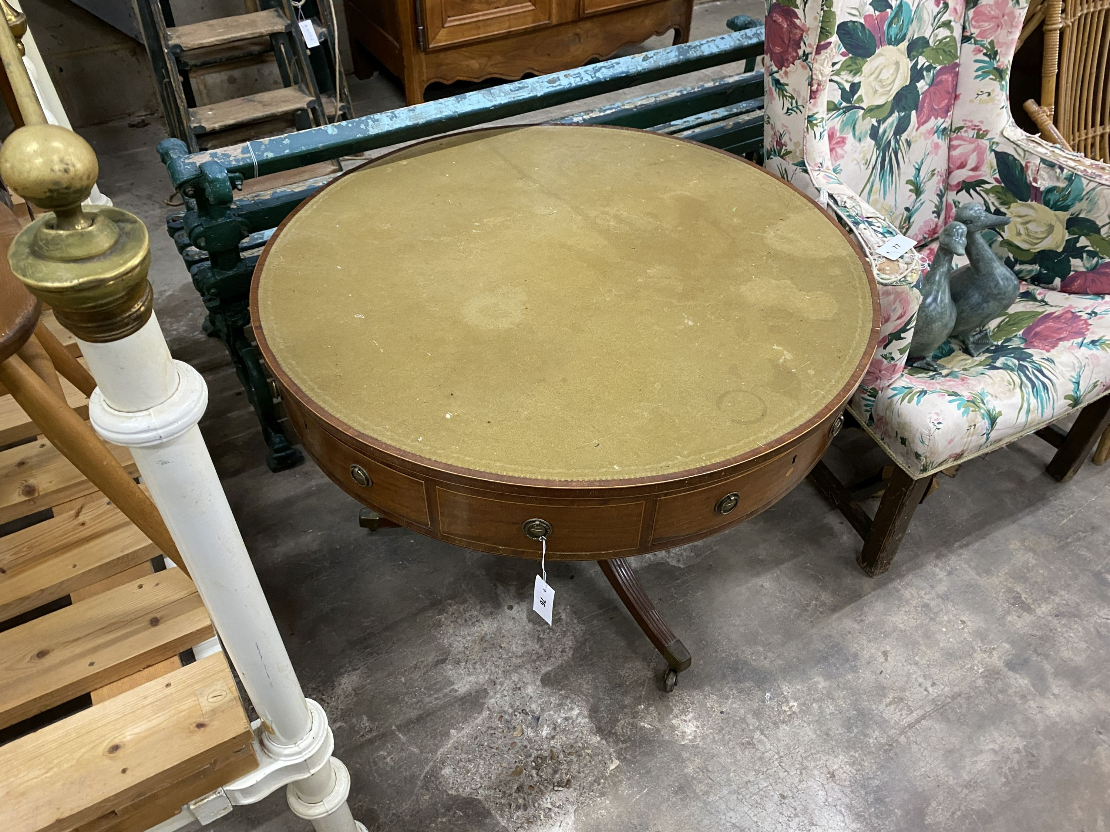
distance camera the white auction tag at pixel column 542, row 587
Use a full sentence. Looking through the camera, the white auction tag at pixel column 542, row 587 is about 4.9 ft away.
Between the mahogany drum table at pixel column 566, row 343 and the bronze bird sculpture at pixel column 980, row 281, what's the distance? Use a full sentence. The actual distance between the mahogany drum table at pixel column 566, row 343 and the bronze bird sculpture at pixel column 980, row 281 is close to 3.1 ft.
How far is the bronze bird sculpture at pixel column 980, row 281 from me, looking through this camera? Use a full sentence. From the viewpoint of this photo, the bronze bird sculpture at pixel column 980, row 281 is 6.3 ft away.
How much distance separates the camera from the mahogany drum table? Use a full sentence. The mahogany drum table is at a depth of 4.9 ft.
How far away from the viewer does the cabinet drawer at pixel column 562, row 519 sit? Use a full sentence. Along the camera's viewing axis, the cabinet drawer at pixel column 562, row 519 is 4.5 ft out.
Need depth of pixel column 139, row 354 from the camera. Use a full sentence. Measured from the camera, pixel column 139, row 354 is 3.1 ft away.
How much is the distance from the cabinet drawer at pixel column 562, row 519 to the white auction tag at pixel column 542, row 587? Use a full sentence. The vector from the cabinet drawer at pixel column 562, row 519 to the white auction tag at pixel column 542, row 587 has a length of 0.6 ft.
